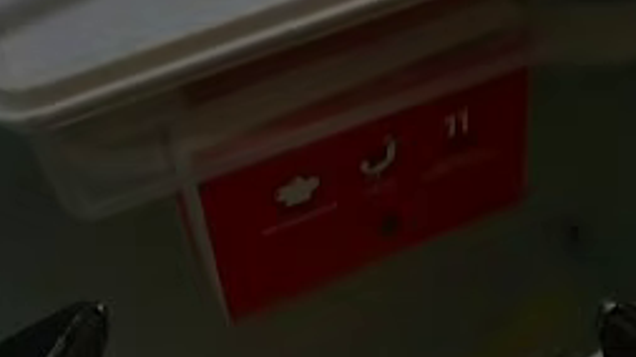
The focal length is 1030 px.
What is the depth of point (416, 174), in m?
0.318
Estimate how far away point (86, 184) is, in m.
0.256
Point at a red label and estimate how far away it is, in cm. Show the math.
Position in the image: (373, 189)
Opposite edges: (211, 253), (525, 131)
Apparent size = √((525 − 211)² + (253 − 131)²) = 337 px
Real size ≈ 10.9 cm
Distance = focal length × real size / apparent size = 1030 × 10.9 / 337 = 33.3 cm
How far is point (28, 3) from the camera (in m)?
0.254
